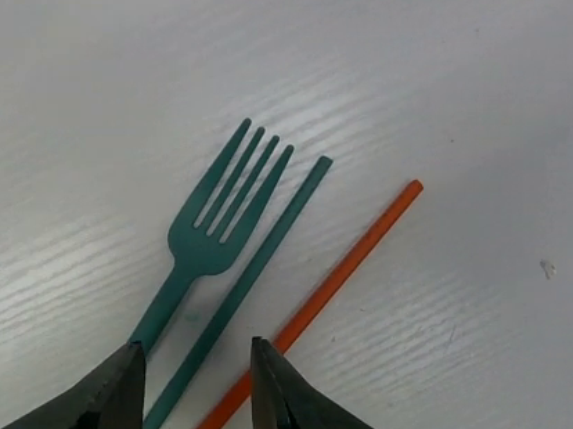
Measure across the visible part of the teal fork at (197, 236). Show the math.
Actual size ≈ 2.2 cm
Edges: (172, 222), (234, 259)
Size in the image = √((234 − 172)² + (259 − 222)²) = 72 px
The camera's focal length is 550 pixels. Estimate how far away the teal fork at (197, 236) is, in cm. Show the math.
Distance = focal length × actual size ÷ size in the image = 550 × 2.2 ÷ 72 = 16.8 cm
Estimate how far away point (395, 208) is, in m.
0.170
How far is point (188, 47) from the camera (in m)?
0.167
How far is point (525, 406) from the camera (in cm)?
17.6
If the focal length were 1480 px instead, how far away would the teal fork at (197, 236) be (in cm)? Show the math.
Distance = focal length × actual size ÷ size in the image = 1480 × 2.2 ÷ 72 = 45.2 cm
